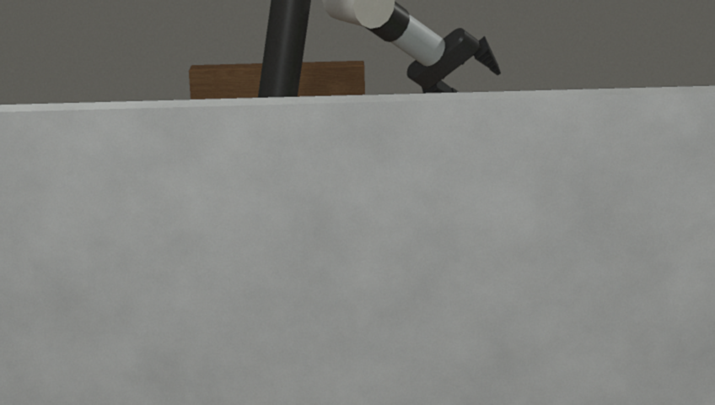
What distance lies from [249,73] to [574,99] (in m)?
3.12

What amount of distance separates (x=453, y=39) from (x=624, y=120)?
81.5cm

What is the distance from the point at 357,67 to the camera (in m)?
4.03

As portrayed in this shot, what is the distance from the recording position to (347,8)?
1.66 metres

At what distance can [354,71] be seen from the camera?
4.04m

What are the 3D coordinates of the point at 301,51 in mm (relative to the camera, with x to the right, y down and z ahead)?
(-67, -181, 1638)

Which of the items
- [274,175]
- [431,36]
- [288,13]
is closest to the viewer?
[274,175]

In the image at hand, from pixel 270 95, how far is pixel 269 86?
0.037 feet

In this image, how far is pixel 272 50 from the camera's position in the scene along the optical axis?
162.9 centimetres

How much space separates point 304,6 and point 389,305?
68.6cm

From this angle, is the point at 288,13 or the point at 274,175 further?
the point at 288,13

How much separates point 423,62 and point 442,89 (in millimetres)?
71

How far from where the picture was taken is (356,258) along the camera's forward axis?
100.3 centimetres

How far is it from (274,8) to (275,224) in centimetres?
67.6

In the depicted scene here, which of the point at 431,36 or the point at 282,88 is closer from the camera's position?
the point at 282,88

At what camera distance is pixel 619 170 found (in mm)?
984

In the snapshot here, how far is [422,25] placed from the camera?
1.75 m

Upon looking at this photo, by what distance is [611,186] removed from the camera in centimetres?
98.8

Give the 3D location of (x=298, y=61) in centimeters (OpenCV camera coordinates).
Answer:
(-7.1, -17.0, 163.7)

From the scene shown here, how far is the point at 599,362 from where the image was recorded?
103.4 cm

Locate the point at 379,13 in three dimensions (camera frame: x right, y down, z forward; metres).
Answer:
(0.027, -0.232, 1.678)

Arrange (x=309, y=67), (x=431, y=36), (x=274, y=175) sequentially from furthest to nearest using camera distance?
(x=309, y=67)
(x=431, y=36)
(x=274, y=175)
